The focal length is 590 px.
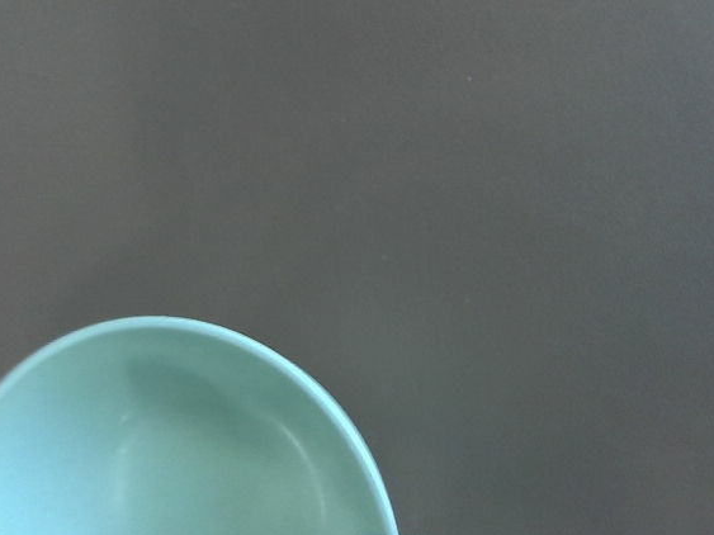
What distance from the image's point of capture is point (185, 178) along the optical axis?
0.227m

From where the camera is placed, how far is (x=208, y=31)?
224 mm

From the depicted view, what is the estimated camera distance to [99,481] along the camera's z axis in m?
0.188

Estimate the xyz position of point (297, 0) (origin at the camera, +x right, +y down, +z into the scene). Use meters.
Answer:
(-0.022, -0.099, 0.215)

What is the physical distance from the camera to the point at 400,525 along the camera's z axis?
20.9 cm

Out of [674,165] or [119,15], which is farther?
[119,15]

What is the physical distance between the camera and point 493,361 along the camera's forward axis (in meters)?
0.200

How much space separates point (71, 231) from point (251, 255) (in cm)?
8.2

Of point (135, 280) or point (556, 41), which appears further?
point (135, 280)

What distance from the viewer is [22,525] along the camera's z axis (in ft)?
0.592

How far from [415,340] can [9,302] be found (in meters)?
0.176

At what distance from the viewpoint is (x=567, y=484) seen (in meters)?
0.195

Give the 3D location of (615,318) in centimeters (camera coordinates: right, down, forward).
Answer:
(8.3, 1.6, 19.0)

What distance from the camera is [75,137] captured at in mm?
240

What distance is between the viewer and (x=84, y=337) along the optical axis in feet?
0.577

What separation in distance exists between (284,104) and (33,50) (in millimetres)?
119

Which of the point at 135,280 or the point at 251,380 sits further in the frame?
the point at 135,280

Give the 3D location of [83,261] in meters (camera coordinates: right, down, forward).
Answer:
(-0.113, -0.002, 0.240)

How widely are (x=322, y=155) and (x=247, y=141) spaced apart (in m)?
0.031

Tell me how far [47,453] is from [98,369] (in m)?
0.031
